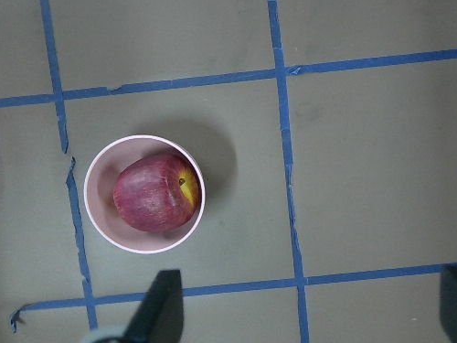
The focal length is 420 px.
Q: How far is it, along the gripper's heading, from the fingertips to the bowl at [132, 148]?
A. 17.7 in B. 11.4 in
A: B
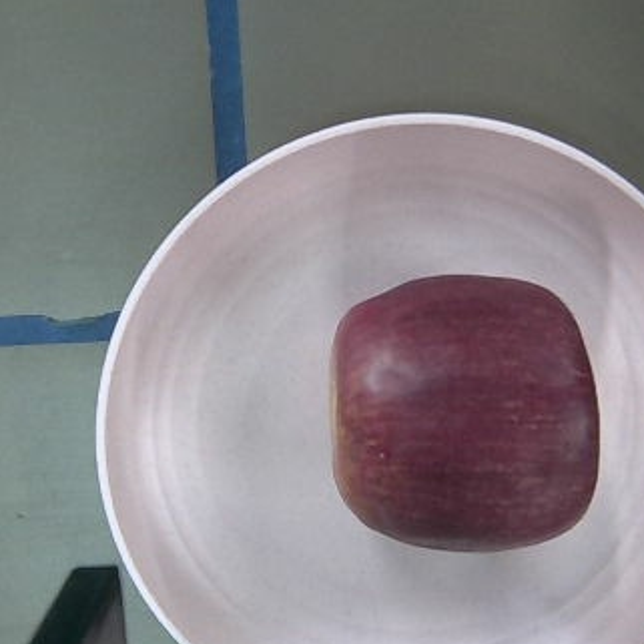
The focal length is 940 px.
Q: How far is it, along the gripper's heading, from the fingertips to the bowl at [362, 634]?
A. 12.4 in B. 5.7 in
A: B
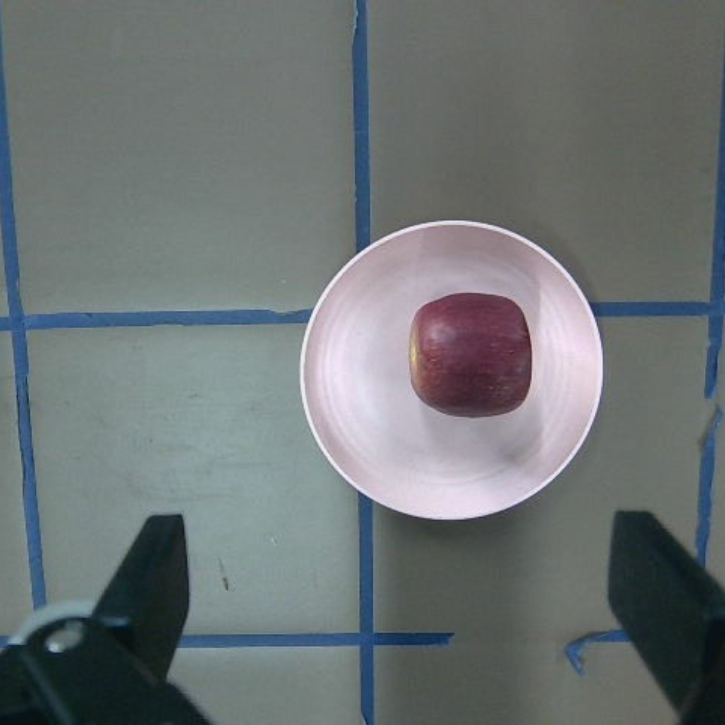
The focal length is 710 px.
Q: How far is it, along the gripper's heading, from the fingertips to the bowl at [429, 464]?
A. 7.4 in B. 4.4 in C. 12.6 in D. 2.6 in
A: C
